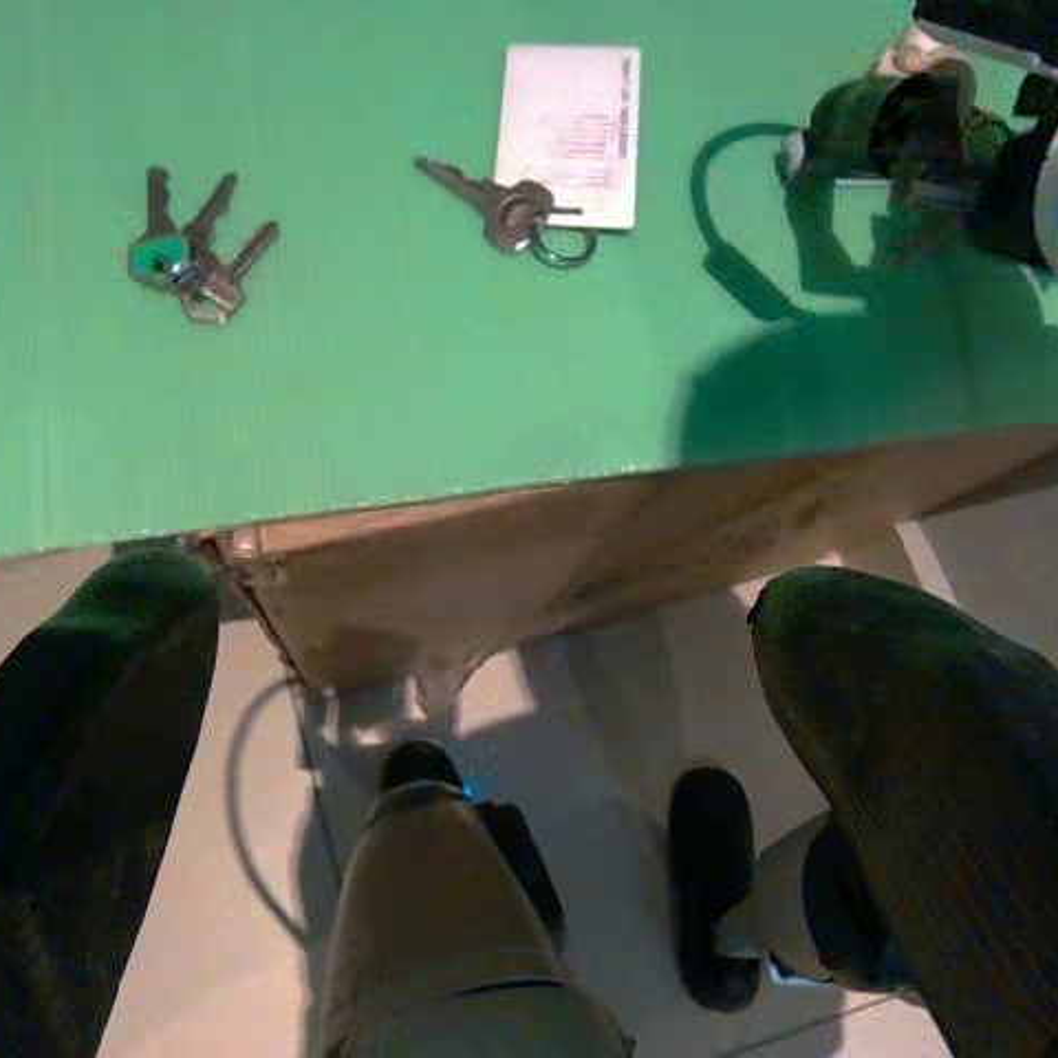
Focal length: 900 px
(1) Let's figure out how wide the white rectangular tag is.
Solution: About 5.0 cm
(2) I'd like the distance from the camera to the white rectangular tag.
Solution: About 32.2 cm
